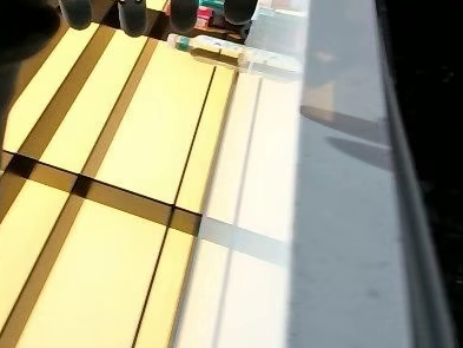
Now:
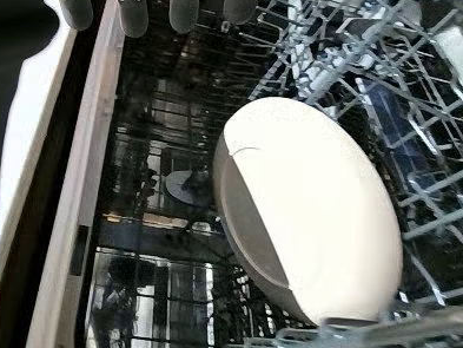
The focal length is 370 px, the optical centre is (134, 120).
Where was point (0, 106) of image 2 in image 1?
on the gripper
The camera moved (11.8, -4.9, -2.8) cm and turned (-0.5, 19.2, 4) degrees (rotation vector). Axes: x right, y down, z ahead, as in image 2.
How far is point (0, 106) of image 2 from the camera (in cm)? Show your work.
Match in image 1: it moves with the camera, so can't triangulate
Depth: about 6.3 cm
